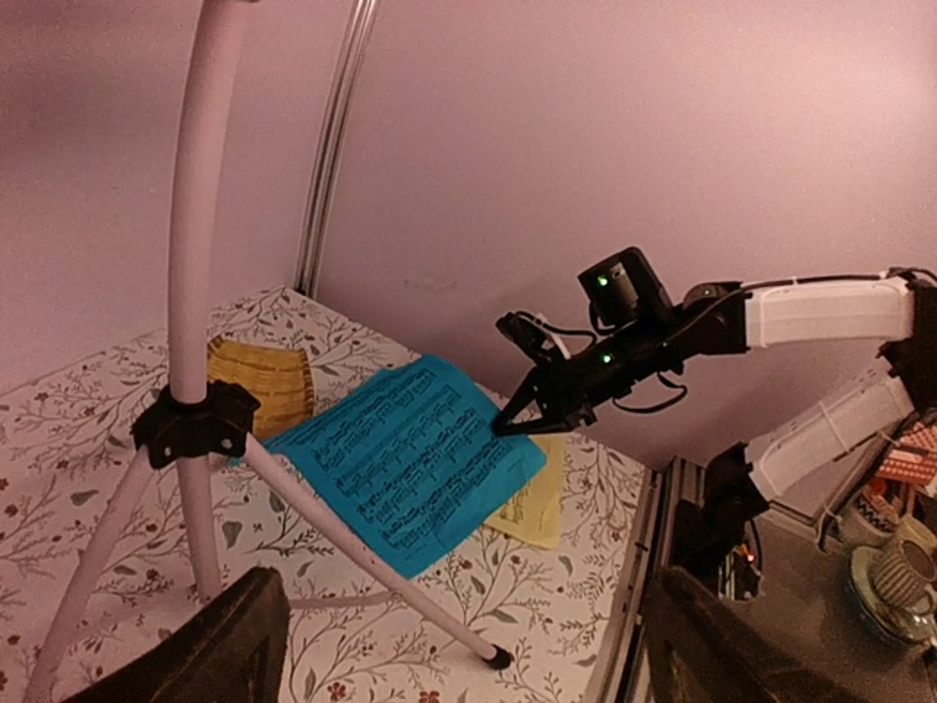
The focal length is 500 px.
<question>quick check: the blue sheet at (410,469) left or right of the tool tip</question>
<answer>left</answer>
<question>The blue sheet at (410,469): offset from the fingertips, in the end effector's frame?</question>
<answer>left: 5.4 cm, then down: 22.7 cm, then forward: 31.6 cm</answer>
